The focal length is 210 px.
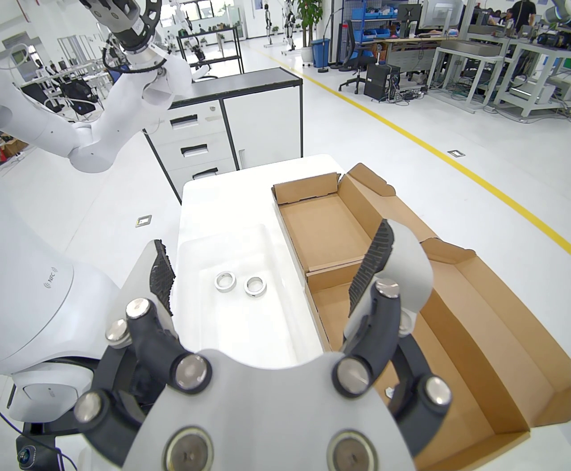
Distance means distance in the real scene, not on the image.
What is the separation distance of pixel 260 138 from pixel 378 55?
3834 millimetres

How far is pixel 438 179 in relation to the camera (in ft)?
5.753

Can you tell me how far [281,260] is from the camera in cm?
53.1

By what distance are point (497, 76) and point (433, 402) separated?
167.67 inches

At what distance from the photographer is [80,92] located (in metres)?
3.650

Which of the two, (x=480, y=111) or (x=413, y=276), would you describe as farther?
(x=480, y=111)

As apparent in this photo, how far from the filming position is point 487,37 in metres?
2.490

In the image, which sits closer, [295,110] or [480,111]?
[295,110]

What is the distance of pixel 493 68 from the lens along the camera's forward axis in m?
2.661

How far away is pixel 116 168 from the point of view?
2520 millimetres

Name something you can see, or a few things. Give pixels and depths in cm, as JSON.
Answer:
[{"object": "cabinet", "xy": [231, 112], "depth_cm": 97.2}]

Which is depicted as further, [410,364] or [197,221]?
[197,221]

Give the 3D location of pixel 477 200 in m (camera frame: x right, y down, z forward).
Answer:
(1.543, -0.193, 1.542)

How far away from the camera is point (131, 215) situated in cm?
184.5

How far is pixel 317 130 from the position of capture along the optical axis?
2627 mm

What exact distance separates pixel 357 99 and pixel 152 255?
12.876 feet

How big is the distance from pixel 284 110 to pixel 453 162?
1.845m

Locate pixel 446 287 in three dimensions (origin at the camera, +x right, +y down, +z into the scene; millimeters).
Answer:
(335, 123, 403)
